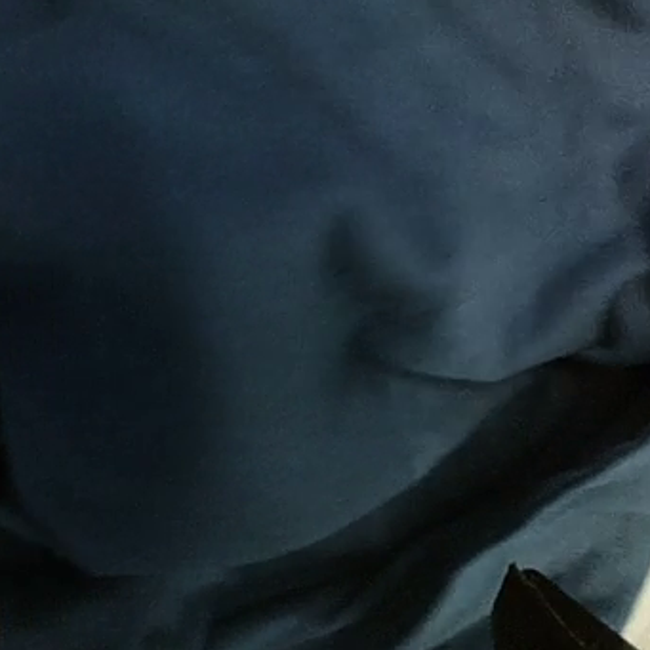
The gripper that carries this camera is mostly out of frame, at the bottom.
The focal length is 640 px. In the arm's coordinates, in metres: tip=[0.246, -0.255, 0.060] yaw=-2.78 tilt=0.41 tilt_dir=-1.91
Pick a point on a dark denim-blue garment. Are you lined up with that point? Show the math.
Dark denim-blue garment: pixel (296, 225)
Going straight down, the gripper lands at: (200, 524)
Offset right in the picture ≈ 0.022 m
Offset up in the picture ≈ 0.060 m
Picture right, in the arm's axes = (cos(yaw), sin(yaw)) = (cos(-2.78), sin(-2.78)) = (-0.935, -0.354)
Picture up, in the arm's axes = (-sin(yaw), cos(yaw)) = (0.354, -0.935)
Move = offset right * picture right + offset up * picture up = 0.022 * (-0.935, -0.354) + 0.060 * (0.354, -0.935) = (0.001, -0.064) m
Goal = tip + move = (0.246, -0.255) + (0.001, -0.064) = (0.247, -0.319) m
Distance to move = sqrt(0.001^2 + (-0.064)^2) = 0.064 m
Lined up (within 0.02 m)? 0.064 >= 0.02, so no
